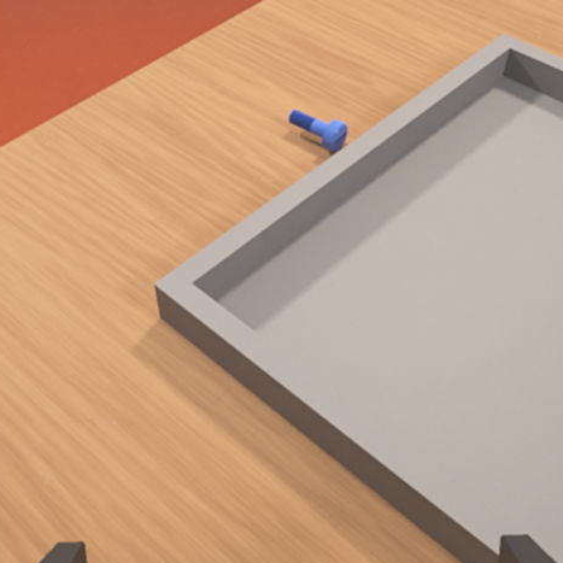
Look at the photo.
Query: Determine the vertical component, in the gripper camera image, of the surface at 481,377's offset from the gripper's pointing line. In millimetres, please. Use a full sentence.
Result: To line the gripper up with the surface at 481,377 in its own frame, it must move 5 millimeters up.
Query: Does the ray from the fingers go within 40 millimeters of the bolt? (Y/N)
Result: N
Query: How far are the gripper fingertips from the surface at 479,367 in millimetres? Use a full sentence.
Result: The separation between the fingertips and the surface at 479,367 measures 94 millimeters.
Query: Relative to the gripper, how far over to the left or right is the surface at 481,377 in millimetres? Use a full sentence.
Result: The side-to-side move that centers the gripper on the surface at 481,377 is 56 millimeters right.
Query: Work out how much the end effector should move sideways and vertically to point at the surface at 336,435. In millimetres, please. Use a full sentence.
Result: In the wrist camera view, aligning the jaws with the surface at 336,435 takes a move of 12 millimeters right and 1 millimeter up.
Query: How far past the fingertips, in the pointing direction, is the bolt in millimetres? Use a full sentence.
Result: Moving straight along its axis, the tool tip reaches the level of the bolt after 159 millimeters.
